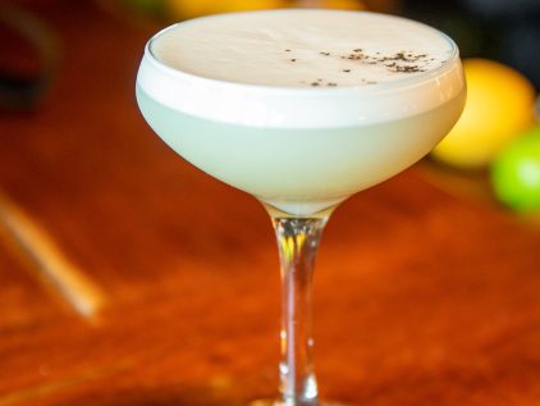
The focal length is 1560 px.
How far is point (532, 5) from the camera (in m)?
1.137
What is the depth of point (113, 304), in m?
0.608
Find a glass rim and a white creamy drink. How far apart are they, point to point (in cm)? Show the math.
Glass rim: pixel (306, 90), depth: about 44.9 cm
White creamy drink: pixel (301, 99), depth: about 44.9 cm
Gap in the image plane: about 0.3 cm
Depth gap = 44.9 - 44.9 = 0.0 cm
Total distance = sqrt(gap in the image plane^2 + depth gap^2) = sqrt(0.3^2 + 0.0^2) = 0.3 cm
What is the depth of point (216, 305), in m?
0.608
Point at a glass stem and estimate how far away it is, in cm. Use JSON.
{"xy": [297, 325], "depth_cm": 52.5}
